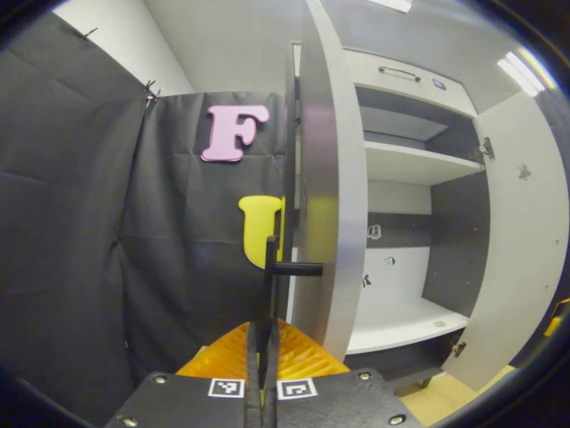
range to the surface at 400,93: 40.0 centimeters
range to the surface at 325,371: 7.6 centimeters
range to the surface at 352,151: 12.6 centimeters
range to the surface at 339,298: 11.7 centimeters
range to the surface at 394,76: 39.5 centimeters
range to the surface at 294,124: 36.9 centimeters
